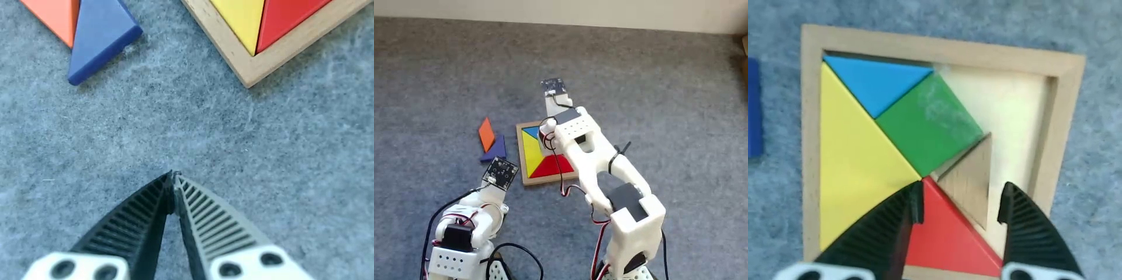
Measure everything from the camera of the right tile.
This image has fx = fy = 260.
Operator: Estimate the distance between the camera and the point at x=1003, y=145. In inches, please. No need to be exact. Leave out the unit.
Robot: 5
Operator: Give the 3D distance separating the point at x=881, y=107 and the square wooden tray located at x=1067, y=128. In inches, please. No need to be exact. Leave out the unit.
Robot: 3
Operator: Please report the distance between the lens and the point at x=883, y=173. In inches, please. No need to be exact. Leave out the unit.
Robot: 5
Operator: The square wooden tray located at x=1067, y=128 — depth? In inches, please. No need to be exact. Leave out the unit.
Robot: 5
Operator: Distance between the point at x=775, y=207 and the point at x=1036, y=135 please
In inches, please. No need to be exact. Leave out the unit.
Robot: 6
Operator: Compare the depth of the point at x=881, y=107 and the point at x=775, y=207. Which is farther?
Robot: point at x=775, y=207
Operator: Can you tell how far the point at x=1036, y=135 is from the camera? In inches, please. No need to be exact. Leave out the unit.
Robot: 5
Operator: distance camera the point at x=780, y=106
In inches, please. No need to be exact. Leave out the unit.
Robot: 5
